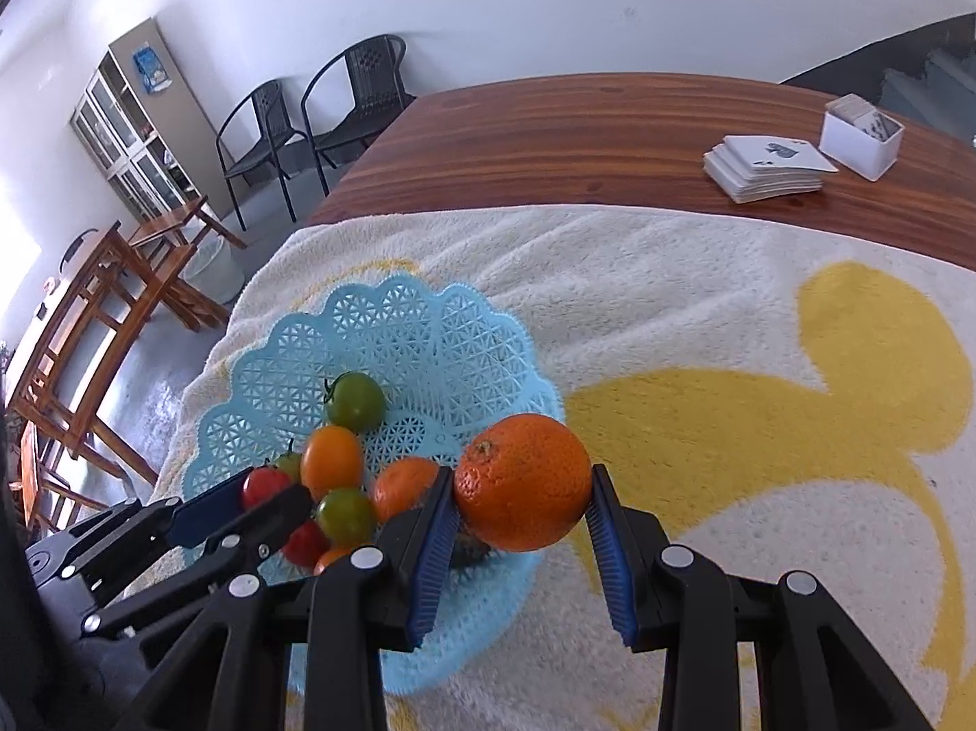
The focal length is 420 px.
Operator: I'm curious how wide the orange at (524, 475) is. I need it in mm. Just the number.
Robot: 36
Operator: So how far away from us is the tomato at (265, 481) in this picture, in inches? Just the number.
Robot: 5.8
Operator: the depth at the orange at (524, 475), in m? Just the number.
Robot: 0.101
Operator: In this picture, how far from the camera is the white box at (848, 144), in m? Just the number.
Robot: 0.278
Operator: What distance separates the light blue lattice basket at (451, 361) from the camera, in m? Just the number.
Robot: 0.224
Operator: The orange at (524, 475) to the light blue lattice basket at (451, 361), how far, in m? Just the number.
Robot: 0.133
